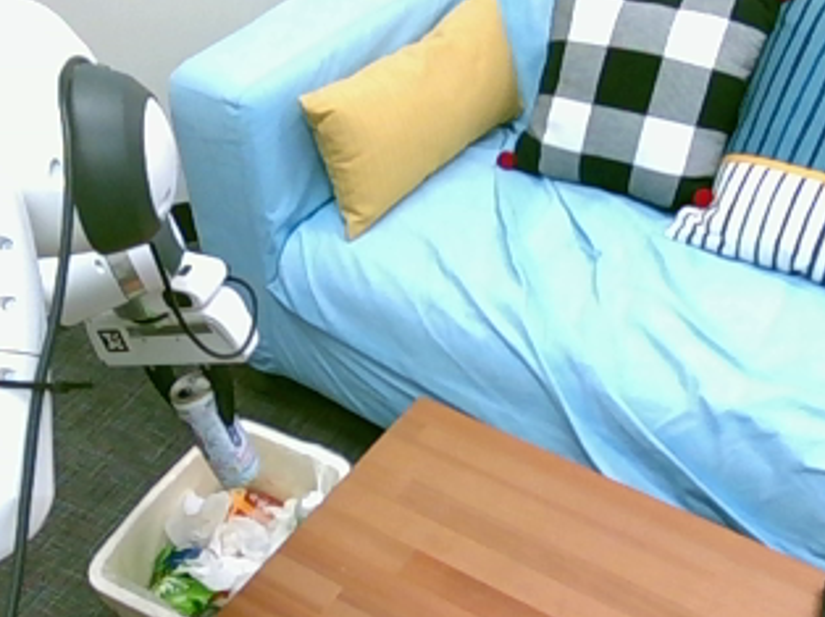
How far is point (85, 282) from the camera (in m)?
0.94
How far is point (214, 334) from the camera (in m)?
1.10
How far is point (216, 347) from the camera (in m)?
1.11
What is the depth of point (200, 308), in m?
1.06
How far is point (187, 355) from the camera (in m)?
1.14
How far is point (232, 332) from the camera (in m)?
1.09
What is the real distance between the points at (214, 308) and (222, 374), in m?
0.11
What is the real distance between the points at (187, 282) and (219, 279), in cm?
3.4
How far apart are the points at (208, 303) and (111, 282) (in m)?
0.14
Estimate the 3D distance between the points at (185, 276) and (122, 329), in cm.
12.1
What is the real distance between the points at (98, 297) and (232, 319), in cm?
16.7
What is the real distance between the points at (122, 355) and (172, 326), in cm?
9.1
